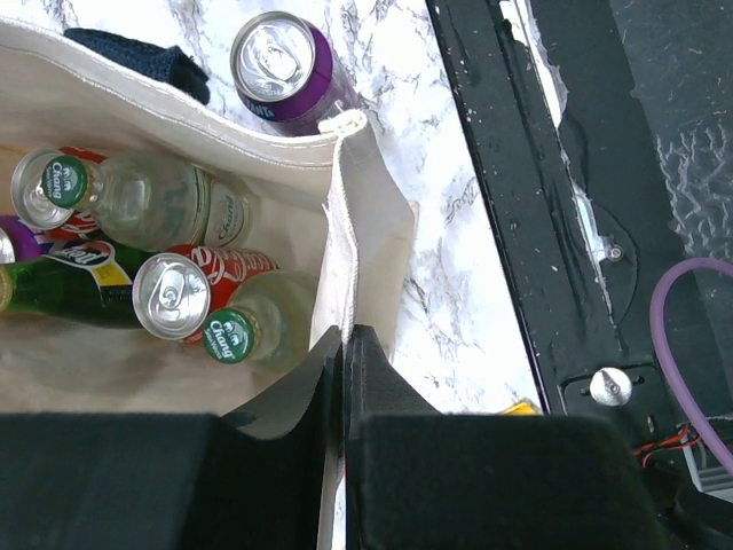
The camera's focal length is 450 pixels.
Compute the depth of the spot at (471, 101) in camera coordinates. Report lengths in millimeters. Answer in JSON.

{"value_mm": 356}

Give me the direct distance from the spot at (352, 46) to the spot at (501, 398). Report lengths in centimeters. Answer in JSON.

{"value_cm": 31.2}

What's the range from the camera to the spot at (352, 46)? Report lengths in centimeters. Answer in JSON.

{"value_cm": 37.2}

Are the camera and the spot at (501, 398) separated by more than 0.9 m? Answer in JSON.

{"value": false}

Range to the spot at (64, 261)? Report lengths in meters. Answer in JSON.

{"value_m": 0.267}

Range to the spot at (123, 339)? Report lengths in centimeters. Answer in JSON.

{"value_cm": 30.1}

